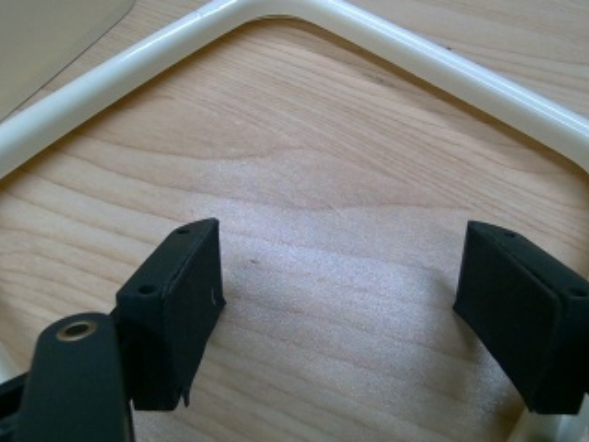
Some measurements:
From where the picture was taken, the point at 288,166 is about 5.0 inches away.
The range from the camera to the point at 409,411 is 3.6 inches.
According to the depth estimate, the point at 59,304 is 4.2 inches from the camera.
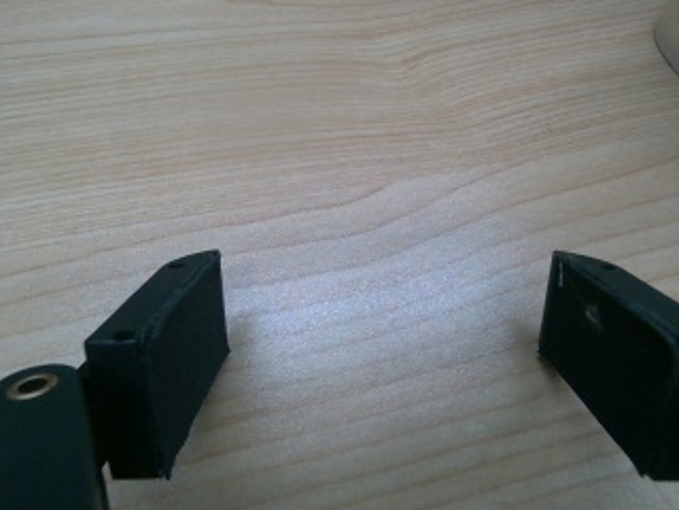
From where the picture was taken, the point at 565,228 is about 4.8 inches away.
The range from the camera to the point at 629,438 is 2.8 inches.
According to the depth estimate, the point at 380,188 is 5.0 inches from the camera.
